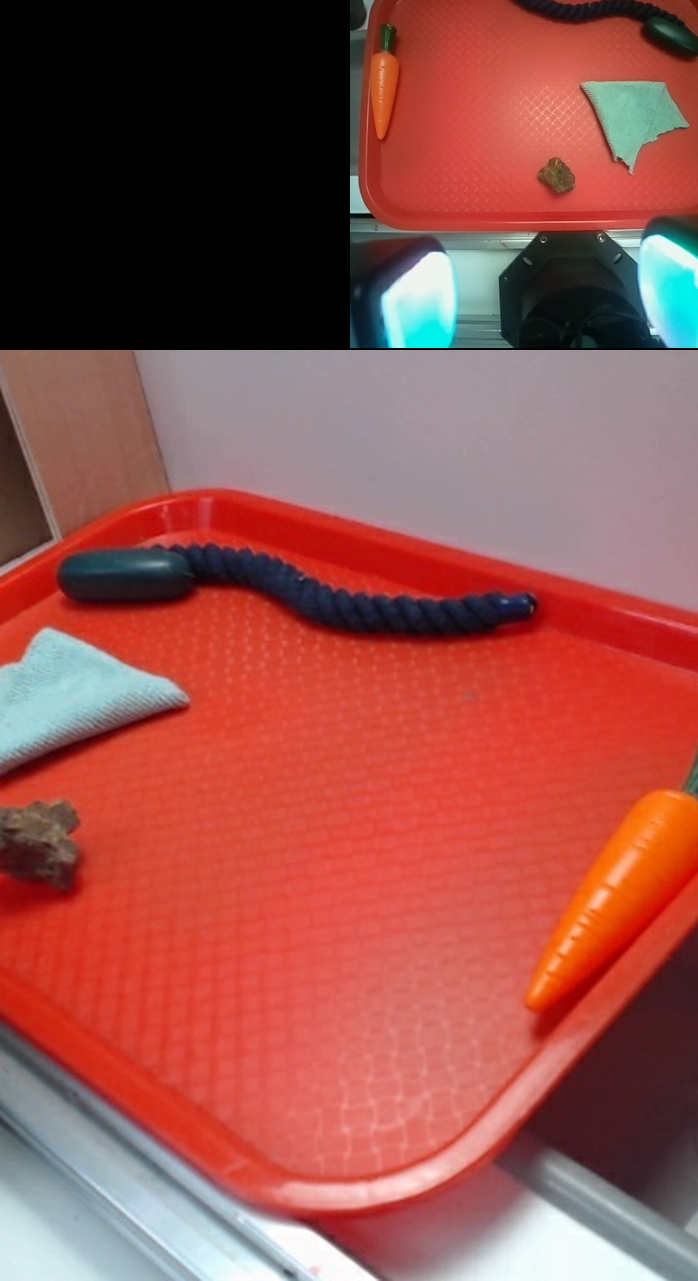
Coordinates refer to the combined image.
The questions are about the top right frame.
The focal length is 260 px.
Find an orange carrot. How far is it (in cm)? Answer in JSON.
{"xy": [382, 82], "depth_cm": 26.9}
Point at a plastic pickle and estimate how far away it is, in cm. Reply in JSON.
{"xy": [671, 35], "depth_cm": 27.5}
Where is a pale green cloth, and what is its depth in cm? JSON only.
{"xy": [637, 117], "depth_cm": 28.2}
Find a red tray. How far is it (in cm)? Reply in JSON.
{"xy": [468, 207], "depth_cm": 28.0}
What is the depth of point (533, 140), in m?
0.284
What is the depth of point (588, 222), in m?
0.270
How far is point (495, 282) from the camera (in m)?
0.275
